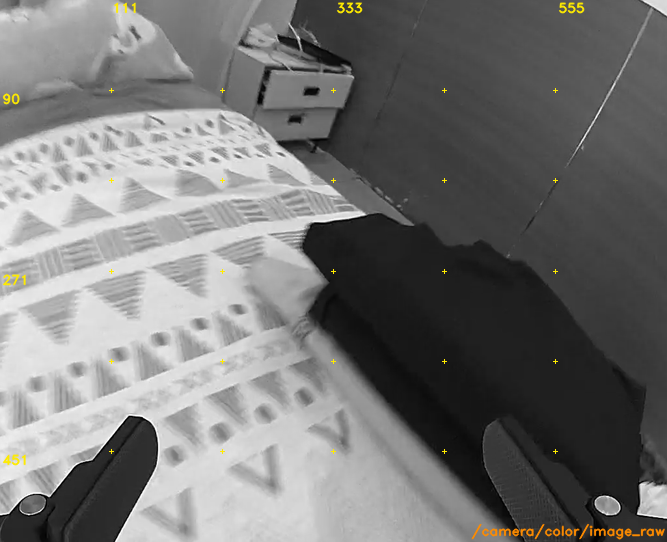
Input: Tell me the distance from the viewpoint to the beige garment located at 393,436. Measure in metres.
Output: 0.348
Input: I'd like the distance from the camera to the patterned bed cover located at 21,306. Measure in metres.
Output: 0.341
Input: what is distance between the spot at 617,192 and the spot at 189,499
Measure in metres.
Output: 1.270
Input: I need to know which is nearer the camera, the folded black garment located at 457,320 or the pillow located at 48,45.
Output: folded black garment
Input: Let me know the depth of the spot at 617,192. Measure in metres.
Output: 0.965
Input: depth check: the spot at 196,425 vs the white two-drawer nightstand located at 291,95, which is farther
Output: white two-drawer nightstand located at 291,95
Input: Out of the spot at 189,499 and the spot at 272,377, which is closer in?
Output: spot at 189,499
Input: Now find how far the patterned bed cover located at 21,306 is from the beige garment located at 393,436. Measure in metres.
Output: 0.418
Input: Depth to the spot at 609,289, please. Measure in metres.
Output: 1.052
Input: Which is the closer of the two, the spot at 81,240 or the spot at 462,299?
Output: spot at 462,299
